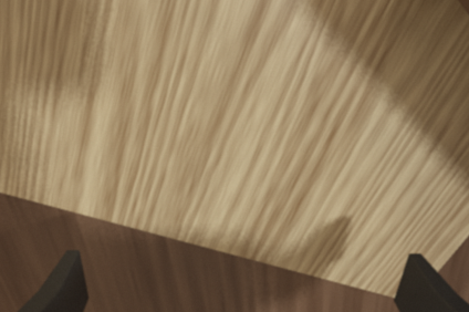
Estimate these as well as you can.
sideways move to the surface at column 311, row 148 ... Right: 2.4 cm
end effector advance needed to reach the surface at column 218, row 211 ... 2.8 cm
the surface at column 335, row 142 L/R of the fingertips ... Right
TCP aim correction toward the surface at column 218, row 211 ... Left: 0.8 cm; up: 0.6 cm
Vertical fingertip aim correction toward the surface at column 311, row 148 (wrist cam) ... Up
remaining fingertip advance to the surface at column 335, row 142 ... 2.8 cm
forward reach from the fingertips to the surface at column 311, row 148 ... 2.8 cm
